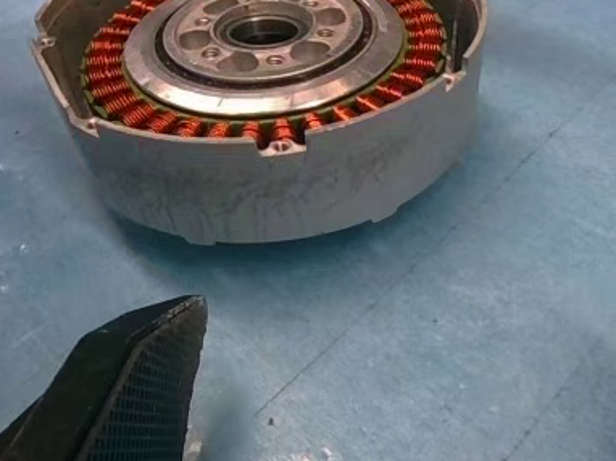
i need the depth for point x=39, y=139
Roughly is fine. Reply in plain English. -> Its depth is about 0.17 m.
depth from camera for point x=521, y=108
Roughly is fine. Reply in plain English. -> It's 0.16 m away.
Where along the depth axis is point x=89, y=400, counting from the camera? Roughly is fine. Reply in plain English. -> About 0.07 m.
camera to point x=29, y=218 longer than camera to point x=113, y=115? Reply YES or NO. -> YES
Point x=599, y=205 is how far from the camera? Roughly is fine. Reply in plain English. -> Roughly 0.14 m.
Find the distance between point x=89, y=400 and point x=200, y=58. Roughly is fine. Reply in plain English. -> The distance is about 0.08 m.
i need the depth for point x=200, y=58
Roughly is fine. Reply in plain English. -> It's about 0.13 m away.
